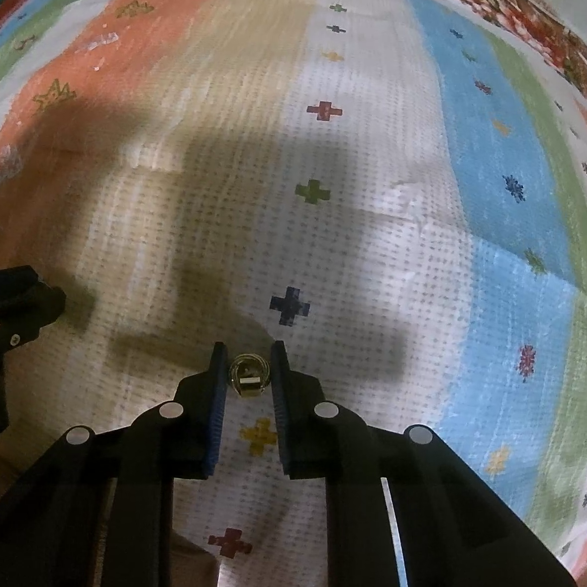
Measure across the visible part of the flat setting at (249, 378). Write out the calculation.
True span ≈ 1.7 cm
Endpoints: (249, 353), (249, 396)
Span in pixels = 396 − 353 = 43 px
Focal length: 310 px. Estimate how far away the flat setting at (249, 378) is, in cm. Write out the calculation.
Distance from the camera = focal length × true span / span in pixels = 310 × 1.7 / 43 = 12.3 cm
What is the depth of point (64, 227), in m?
0.13
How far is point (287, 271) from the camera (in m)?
0.13
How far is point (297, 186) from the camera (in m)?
0.14
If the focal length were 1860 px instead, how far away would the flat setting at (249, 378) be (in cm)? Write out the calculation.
Distance from the camera = focal length × true span / span in pixels = 1860 × 1.7 / 43 = 73.5 cm
